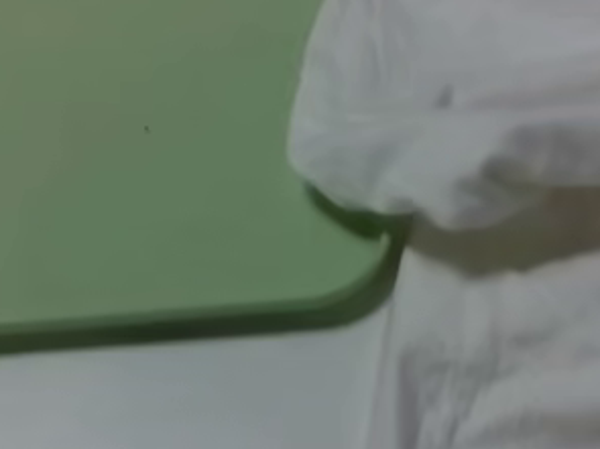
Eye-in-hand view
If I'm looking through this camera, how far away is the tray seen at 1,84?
approximately 18.7 inches
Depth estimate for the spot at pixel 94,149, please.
approximately 17.9 inches
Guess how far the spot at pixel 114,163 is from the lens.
approximately 17.7 inches
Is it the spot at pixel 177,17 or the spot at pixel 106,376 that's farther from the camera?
the spot at pixel 177,17
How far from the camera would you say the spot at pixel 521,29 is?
approximately 18.4 inches
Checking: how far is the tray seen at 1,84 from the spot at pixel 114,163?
approximately 2.4 inches
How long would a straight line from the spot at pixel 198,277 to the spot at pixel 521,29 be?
approximately 6.1 inches
